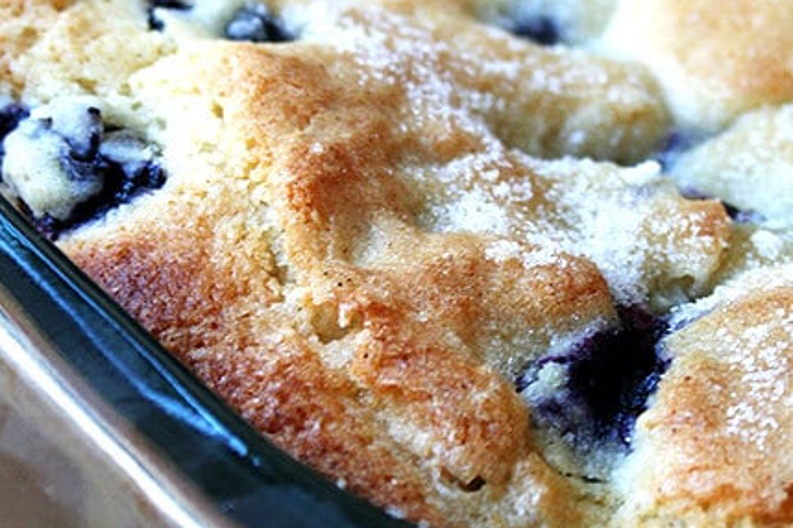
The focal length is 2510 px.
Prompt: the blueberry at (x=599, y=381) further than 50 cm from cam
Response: No.

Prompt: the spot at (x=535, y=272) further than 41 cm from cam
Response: No.

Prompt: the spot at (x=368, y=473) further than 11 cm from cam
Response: Yes.

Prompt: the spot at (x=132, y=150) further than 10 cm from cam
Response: Yes.

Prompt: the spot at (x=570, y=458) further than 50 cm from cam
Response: No.

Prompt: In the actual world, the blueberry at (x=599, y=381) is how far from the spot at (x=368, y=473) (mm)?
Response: About 26 mm.

